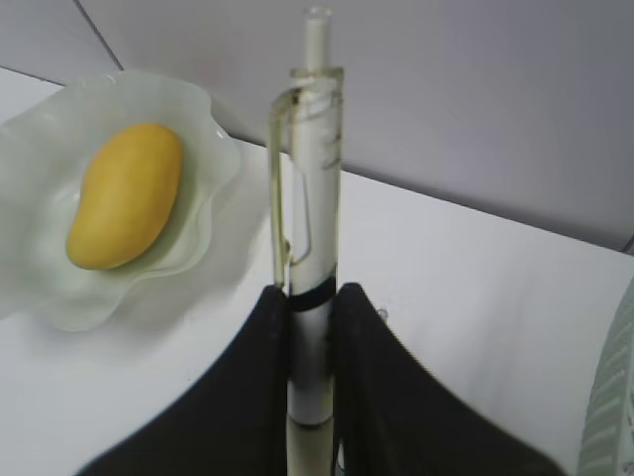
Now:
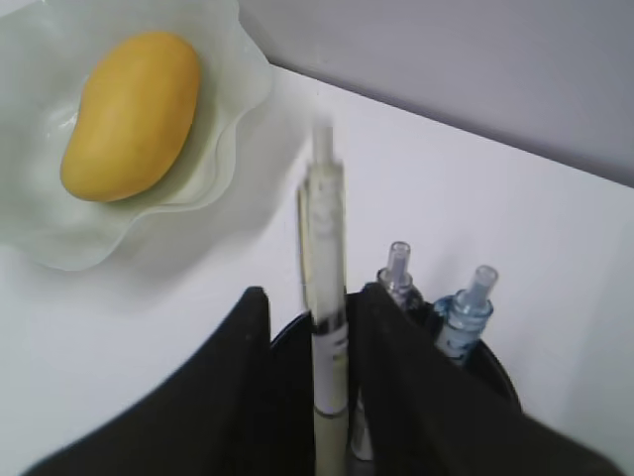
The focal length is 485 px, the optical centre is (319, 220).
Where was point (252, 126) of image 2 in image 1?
[227, 196]
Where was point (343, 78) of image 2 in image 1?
hidden
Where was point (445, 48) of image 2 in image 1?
[377, 130]
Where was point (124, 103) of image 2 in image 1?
[118, 186]
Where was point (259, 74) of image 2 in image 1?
[230, 155]
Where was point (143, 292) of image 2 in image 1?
[137, 345]
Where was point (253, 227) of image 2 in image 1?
[229, 283]
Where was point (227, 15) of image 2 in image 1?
[202, 108]
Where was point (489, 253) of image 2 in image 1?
[424, 294]
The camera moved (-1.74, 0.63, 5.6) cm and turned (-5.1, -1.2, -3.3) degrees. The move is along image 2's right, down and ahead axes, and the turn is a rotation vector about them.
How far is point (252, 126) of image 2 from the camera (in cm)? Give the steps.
In image 1: (227, 196)
Lens distortion: small
Without the rotation = (227, 196) rotated by (5.1, 1.2, 3.3) degrees = (240, 148)
Disparity in y = 148 - 126 = 22 px
Pixels from centre = 148 - 220 = -72 px
Depth = (focal length * move down - pixels from centre * move ahead) / disparity = (485 * 0.63 - (-72) * 5.6) / 22 = (305.55 - (-403.2)) / 22 = 708.75 / 22 = 32.2 cm
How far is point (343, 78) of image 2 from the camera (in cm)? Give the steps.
In image 1: hidden, so can't triangulate
Estimated depth ~ 33.0 cm
